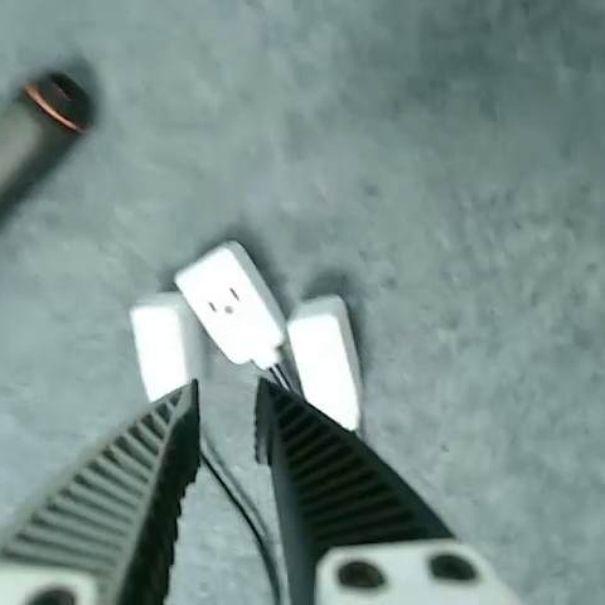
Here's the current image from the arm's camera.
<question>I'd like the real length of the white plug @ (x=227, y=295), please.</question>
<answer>Around 0.058 metres long.</answer>
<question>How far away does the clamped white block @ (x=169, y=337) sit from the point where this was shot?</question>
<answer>Estimated at 0.250 metres.</answer>
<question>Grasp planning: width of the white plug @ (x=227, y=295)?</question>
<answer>I'd put it at 0.033 metres.</answer>
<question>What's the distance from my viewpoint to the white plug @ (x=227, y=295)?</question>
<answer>0.248 metres from the camera.</answer>
